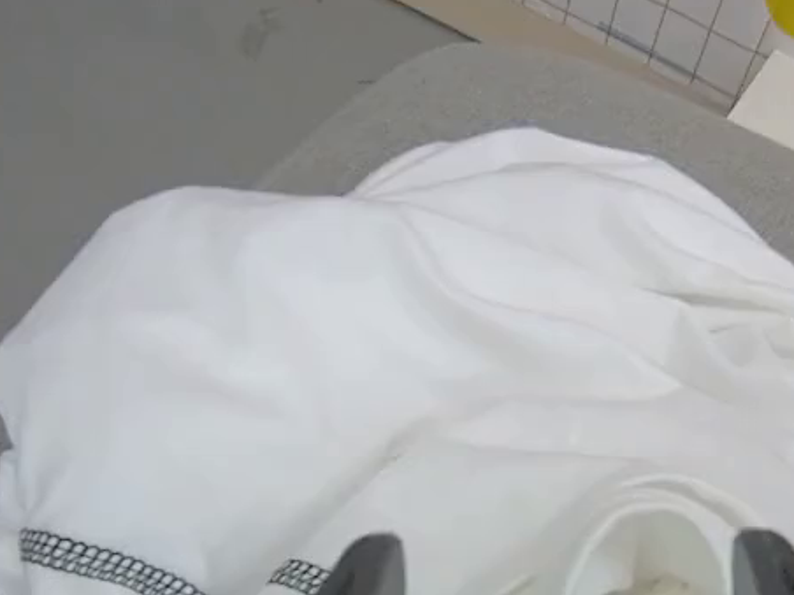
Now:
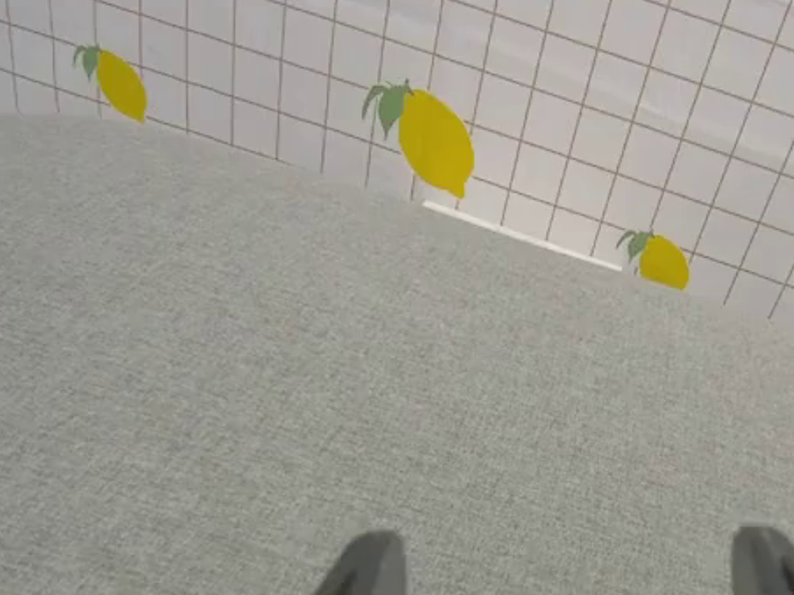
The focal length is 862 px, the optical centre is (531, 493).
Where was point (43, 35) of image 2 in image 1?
out of view
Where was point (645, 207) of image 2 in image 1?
out of view
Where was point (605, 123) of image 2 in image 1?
out of view
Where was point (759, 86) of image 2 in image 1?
out of view
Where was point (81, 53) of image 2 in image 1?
out of view
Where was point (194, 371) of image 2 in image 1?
hidden
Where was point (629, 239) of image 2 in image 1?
out of view
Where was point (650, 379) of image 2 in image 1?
out of view
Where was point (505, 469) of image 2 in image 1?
out of view
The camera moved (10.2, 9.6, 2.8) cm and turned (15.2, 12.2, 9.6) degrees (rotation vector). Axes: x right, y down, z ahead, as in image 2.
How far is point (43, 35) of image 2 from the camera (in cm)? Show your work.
Match in image 1: out of view, so can't triangulate
Depth ≈ 87.6 cm
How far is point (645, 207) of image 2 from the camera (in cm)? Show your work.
Match in image 1: out of view, so can't triangulate
Depth ≈ 85.9 cm
